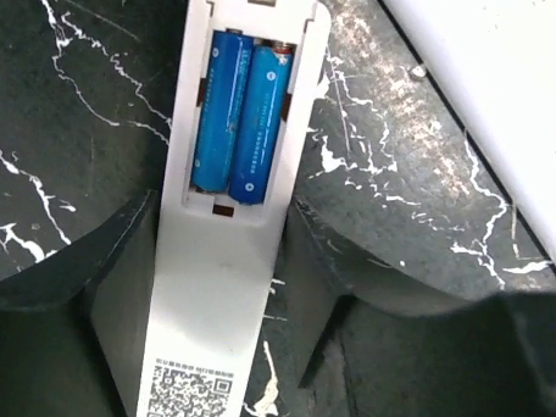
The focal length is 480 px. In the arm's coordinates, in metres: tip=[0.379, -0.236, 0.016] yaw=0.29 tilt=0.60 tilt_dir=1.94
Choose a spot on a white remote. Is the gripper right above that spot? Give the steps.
White remote: at (211, 307)
Where the gripper would land: (218, 202)
Gap right in the image ≈ 0.000 m
Gap up in the image ≈ -0.026 m
Image right, in the arm's axes = (cos(yaw), sin(yaw)) = (cos(0.29), sin(0.29)) = (0.958, 0.286)
Image up, in the arm's axes = (-sin(yaw), cos(yaw)) = (-0.286, 0.958)
Move = gap right × image right + gap up × image up = 0.000 × (0.958, 0.286) + (-0.026) × (-0.286, 0.958) = (0.007, -0.025) m
Target = tip + move = (0.379, -0.236) + (0.007, -0.025) = (0.386, -0.261) m
Length of the move = √(0.007² + (-0.025)²) = 0.026 m
Lined up (within 0.02 m)? 0.026 ≥ 0.02, so no
